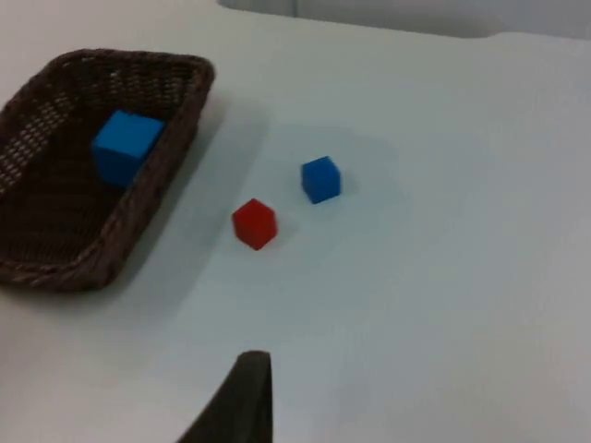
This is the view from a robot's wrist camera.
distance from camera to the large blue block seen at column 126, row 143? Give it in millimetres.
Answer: 513 mm
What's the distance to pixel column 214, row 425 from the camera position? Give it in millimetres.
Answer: 84 mm
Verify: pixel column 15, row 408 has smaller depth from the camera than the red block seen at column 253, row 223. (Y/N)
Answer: Y
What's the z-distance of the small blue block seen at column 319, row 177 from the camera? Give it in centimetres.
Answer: 51.9 cm
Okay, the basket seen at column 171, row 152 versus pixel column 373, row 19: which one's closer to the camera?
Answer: the basket seen at column 171, row 152
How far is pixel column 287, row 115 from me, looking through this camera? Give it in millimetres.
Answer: 628 mm
